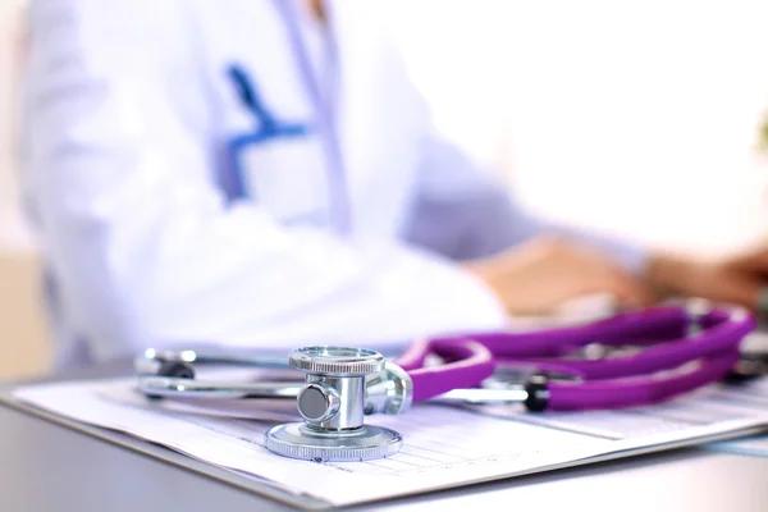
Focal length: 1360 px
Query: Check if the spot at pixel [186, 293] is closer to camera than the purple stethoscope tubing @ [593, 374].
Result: No
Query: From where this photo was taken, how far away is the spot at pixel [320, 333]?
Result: 79.6 cm
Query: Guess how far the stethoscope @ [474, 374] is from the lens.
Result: 54.5 cm
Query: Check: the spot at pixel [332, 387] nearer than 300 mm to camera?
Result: No
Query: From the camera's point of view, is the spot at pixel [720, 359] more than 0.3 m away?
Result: Yes
